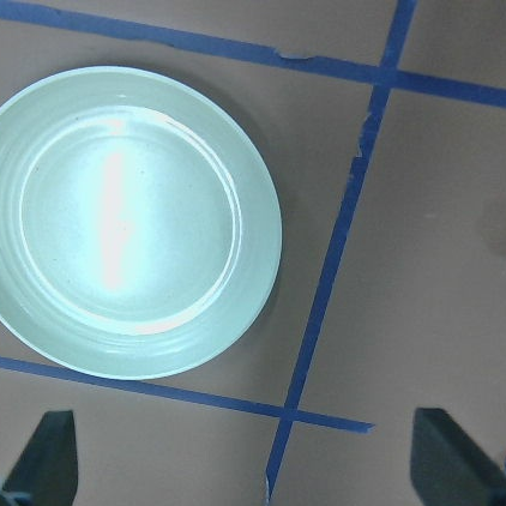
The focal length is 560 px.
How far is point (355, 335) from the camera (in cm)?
38.4
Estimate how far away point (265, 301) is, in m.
0.352
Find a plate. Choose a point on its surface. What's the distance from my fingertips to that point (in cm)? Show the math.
Where the fingertips would meet: pixel (242, 422), depth ≈ 15.9 cm
Plate: pixel (119, 216), depth ≈ 35.6 cm
Forward = object depth - fingertip depth = 35.6 - 15.9 = 19.7 cm
Right of the fingertips ≈ -6.4 cm
Down from the fingertips ≈ -8.3 cm
Straight-line distance = sqrt(forward^2 + right^2 + down^2) = sqrt(19.7^2 + (-6.4)^2 + (-8.3)^2) = 22.3 cm
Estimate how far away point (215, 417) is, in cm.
42.1
